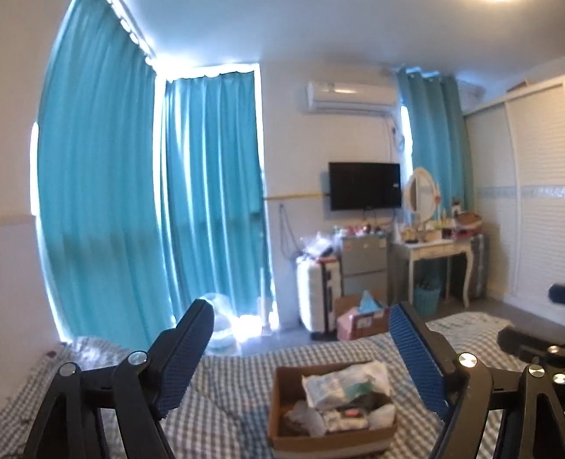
Operator: Check if point (76, 292) is closer to camera than point (251, 164).
Robot: Yes
Operator: Check if point (219, 299) is closer to camera than point (105, 285).
Robot: No
Operator: Distance between point (251, 186) and point (251, 164) please
Robot: 0.19 metres
Operator: Need depth of point (497, 274) from the camera.
Robot: 2.04 metres
Operator: Depth estimate for point (251, 186), please.
Robot: 2.35 metres
Operator: Depth reading at point (518, 233)?
Robot: 1.78 metres
Operator: Any idea how far point (497, 274) is from point (518, 233)?
Robot: 0.50 metres
Operator: What's the 3D distance point (105, 285) to point (219, 299)?
Robot: 1.07 metres
